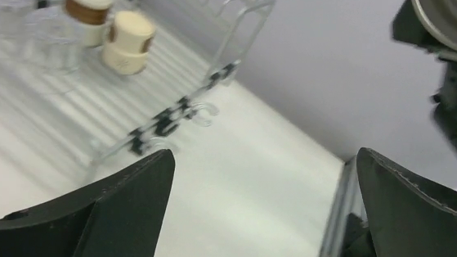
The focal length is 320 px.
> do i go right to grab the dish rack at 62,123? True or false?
False
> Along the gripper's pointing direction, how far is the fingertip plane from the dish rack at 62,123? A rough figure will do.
Approx. 21 centimeters
